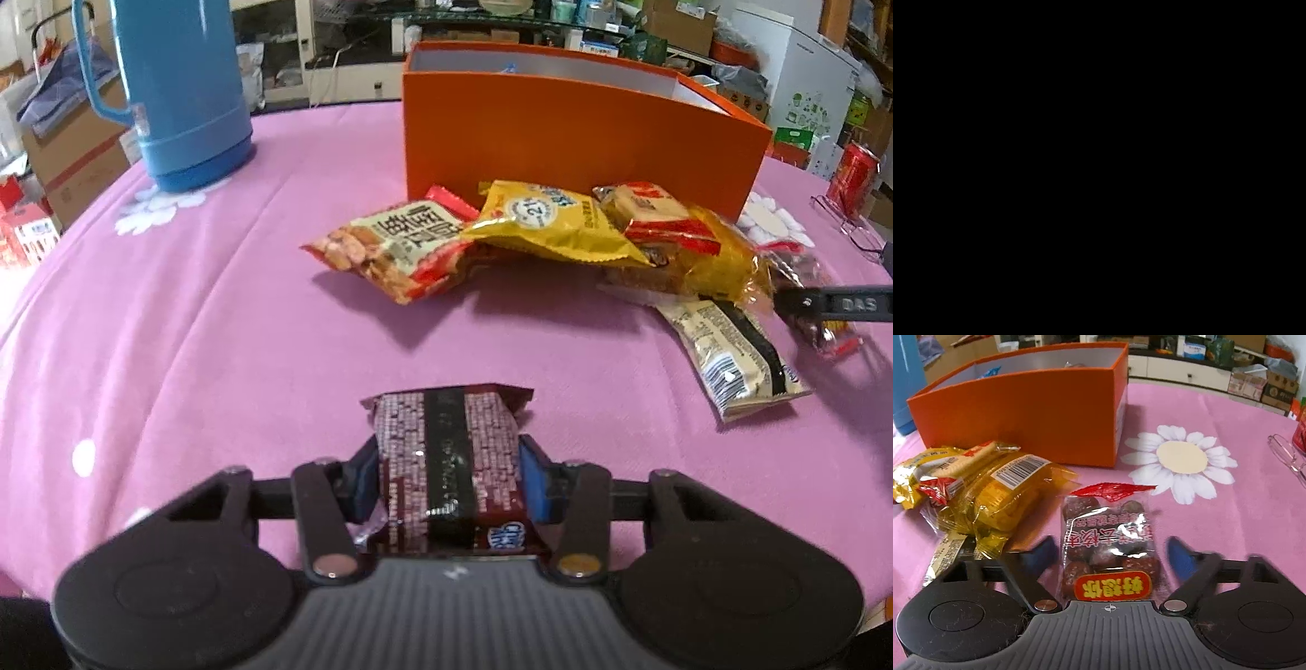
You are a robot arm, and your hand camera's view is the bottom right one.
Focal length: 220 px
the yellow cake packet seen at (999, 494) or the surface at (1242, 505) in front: yellow cake packet seen at (999, 494)
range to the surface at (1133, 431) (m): 0.271
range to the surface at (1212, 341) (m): 0.972
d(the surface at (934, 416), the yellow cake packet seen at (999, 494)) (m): 0.175
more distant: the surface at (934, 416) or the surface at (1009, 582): surface at (934, 416)
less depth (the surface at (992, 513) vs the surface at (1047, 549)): surface at (1047, 549)
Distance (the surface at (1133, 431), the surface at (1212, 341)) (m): 1.336
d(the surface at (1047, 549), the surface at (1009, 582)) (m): 0.043
